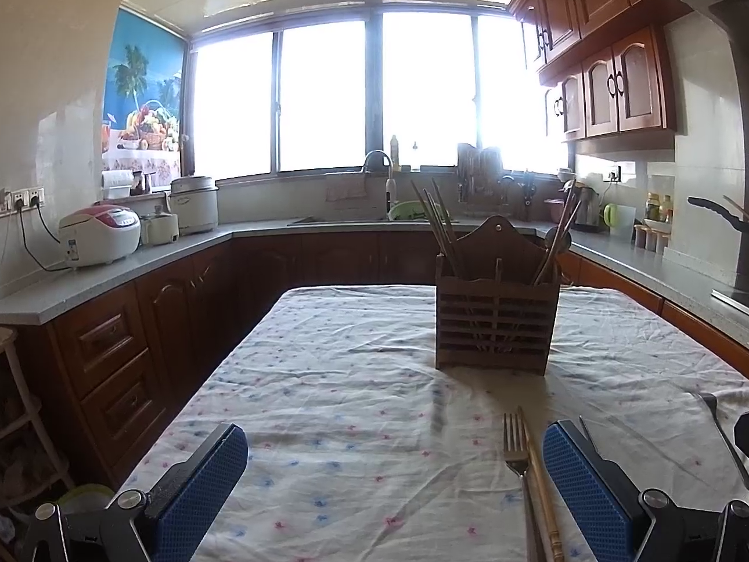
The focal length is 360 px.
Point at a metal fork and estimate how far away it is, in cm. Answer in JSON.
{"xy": [514, 436], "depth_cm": 31.1}
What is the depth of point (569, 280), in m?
1.20
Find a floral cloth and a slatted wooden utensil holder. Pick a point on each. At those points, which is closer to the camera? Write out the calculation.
Floral cloth: pixel (363, 554), depth ≈ 20.0 cm
Slatted wooden utensil holder: pixel (495, 320), depth ≈ 40.9 cm
Depths: 20.0 < 40.9
Answer: floral cloth
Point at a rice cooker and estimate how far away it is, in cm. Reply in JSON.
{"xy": [98, 234], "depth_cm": 89.6}
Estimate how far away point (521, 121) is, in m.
1.98
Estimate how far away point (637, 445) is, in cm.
27.6
